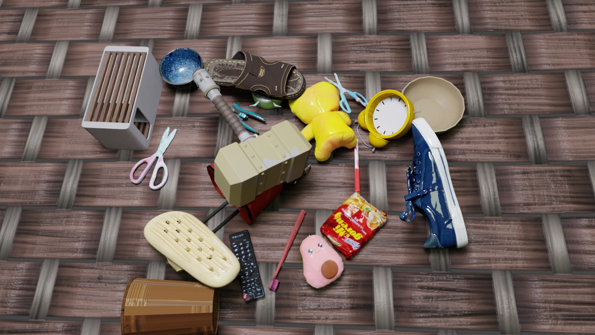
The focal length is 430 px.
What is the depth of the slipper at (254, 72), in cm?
104.1
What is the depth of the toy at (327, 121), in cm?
102.4
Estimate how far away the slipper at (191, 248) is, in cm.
92.3
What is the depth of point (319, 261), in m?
0.889
